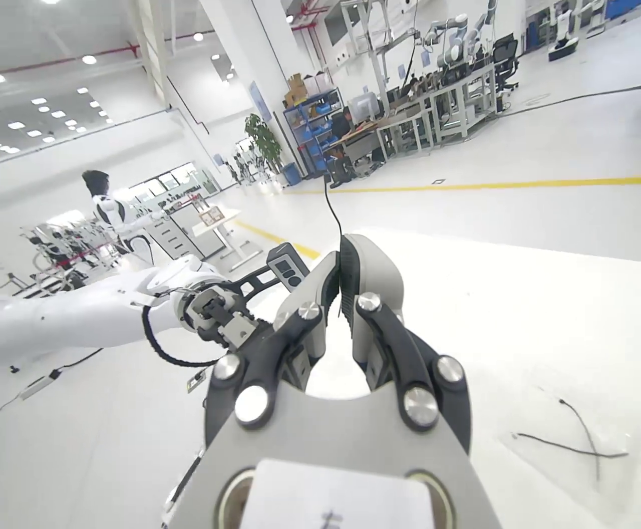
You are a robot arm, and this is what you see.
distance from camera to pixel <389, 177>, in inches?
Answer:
The depth is 134.5 in.
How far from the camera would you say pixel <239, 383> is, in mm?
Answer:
65 mm, roughly.
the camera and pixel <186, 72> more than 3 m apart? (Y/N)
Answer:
Y.
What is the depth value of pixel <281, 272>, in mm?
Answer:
It's about 306 mm away.
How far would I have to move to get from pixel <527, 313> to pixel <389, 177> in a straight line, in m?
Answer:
Approximately 3.288 m.
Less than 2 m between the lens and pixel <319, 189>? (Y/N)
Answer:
N.
